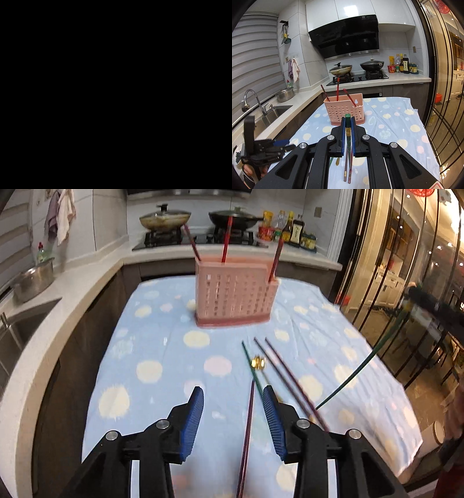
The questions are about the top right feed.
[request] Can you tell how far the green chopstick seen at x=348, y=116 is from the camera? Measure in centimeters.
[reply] 11.5 cm or so.
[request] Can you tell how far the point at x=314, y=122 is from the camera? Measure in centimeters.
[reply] 52.1 cm or so.
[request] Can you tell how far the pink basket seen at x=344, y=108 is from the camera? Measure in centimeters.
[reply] 41.6 cm or so.
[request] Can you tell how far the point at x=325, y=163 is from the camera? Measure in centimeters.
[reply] 4.8 cm or so.
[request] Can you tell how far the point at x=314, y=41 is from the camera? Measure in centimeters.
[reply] 100.2 cm or so.
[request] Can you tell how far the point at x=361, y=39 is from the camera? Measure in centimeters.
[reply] 104.9 cm or so.
